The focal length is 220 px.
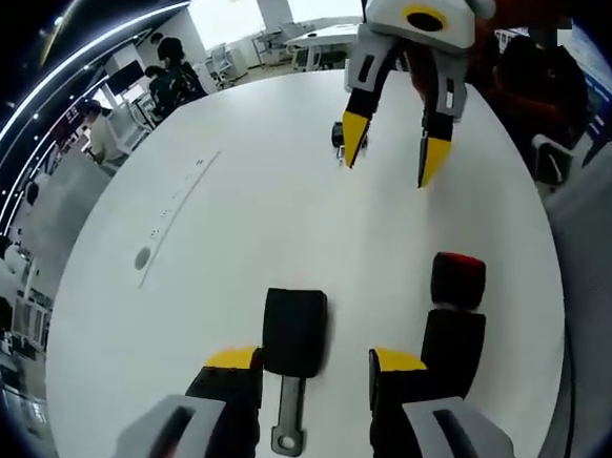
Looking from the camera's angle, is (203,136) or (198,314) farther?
(203,136)

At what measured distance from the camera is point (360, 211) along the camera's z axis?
0.25 metres

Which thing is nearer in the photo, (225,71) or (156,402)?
(156,402)

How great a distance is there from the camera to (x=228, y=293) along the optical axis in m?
0.23

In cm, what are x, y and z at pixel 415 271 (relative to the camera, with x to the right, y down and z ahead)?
(10.6, 4.0, 19.5)

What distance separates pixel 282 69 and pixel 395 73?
3.60 meters

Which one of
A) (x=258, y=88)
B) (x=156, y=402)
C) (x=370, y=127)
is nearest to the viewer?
(x=156, y=402)

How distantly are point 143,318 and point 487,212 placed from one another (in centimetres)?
47.4

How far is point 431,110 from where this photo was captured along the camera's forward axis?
14.0 centimetres

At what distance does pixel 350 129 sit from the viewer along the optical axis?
0.17m

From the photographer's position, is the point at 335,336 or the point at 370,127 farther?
the point at 370,127

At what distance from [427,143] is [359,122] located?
57 mm

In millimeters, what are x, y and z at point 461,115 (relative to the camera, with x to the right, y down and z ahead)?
(123, -95, 130)

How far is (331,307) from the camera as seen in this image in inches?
7.71

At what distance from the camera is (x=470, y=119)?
0.31 metres

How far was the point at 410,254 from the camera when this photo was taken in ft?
0.67

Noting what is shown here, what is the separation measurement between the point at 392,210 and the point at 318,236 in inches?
3.53

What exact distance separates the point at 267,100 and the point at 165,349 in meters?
0.56

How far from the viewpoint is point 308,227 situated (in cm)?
25.1

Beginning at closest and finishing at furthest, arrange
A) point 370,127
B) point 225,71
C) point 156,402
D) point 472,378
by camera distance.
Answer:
1. point 472,378
2. point 156,402
3. point 370,127
4. point 225,71

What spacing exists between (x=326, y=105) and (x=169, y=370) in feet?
1.70

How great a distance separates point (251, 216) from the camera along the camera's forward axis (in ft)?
0.92

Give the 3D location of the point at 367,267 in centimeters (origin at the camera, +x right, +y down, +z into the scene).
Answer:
(6.0, 3.7, 20.9)
